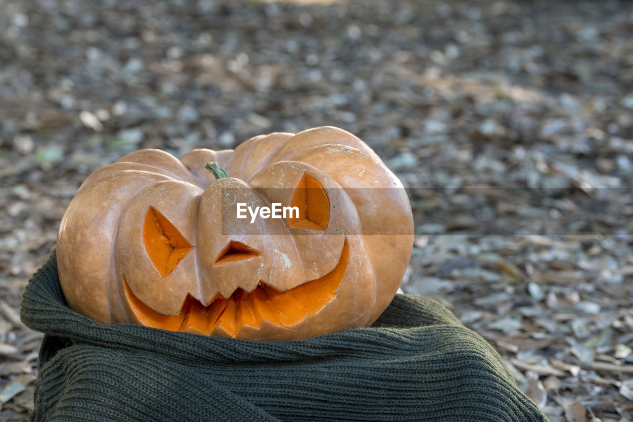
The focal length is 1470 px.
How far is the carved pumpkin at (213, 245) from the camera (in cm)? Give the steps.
Opposite edges: (56, 265), (412, 220)
Real size ≈ 31.9 cm
Apparent size = √((412 - 56)² + (265 - 220)²) = 359 px
Distance from the camera = focal length × real size / apparent size = 1470 × 31.9 / 359 = 130.6 cm
